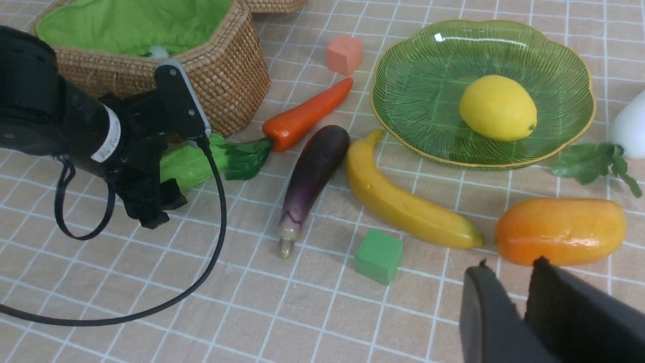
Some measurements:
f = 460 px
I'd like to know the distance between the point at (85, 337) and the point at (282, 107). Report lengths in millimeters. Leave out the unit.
350

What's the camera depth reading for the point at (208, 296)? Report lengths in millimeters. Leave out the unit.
463

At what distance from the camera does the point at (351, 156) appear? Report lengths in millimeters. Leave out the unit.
508

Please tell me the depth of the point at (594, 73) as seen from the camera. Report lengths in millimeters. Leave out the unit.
581

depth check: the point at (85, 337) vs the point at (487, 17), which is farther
point at (487, 17)

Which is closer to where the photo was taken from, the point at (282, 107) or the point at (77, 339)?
point at (77, 339)

